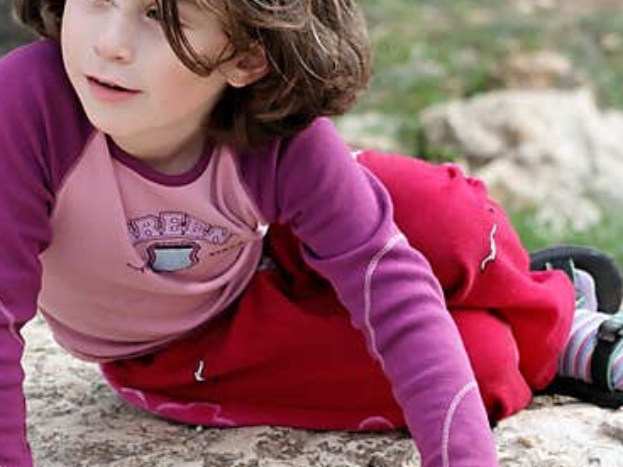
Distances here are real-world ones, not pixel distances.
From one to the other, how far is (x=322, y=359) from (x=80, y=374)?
55 cm

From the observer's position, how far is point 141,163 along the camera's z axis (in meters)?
2.53

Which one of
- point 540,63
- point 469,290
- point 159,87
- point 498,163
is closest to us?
point 159,87

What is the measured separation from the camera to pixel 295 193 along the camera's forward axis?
2543 mm

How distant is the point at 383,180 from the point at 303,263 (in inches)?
7.2

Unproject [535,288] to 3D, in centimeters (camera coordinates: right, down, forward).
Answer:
(37, 9, 287)

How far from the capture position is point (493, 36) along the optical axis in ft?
25.0

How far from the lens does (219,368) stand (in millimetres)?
2753

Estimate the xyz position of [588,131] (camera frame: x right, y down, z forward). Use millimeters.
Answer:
(962, -355, 6080)

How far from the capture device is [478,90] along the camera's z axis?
692 centimetres

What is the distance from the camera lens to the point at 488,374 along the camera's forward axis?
2.71 meters

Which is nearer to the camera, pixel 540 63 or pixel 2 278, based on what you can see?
pixel 2 278

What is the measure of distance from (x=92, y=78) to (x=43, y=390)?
2.77 feet

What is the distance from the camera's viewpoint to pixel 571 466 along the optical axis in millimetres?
2612

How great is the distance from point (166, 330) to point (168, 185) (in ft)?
1.05

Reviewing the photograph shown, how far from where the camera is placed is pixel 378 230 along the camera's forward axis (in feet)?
8.39

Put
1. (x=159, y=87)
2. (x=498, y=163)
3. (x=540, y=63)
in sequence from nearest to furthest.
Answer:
(x=159, y=87)
(x=498, y=163)
(x=540, y=63)

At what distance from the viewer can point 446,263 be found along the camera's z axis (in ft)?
9.03

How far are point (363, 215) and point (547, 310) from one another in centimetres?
48

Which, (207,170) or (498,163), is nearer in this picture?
(207,170)

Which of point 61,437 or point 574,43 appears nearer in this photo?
point 61,437

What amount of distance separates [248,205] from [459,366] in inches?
15.4

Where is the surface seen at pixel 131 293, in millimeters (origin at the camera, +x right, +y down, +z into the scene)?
(-277, 92, 2663)
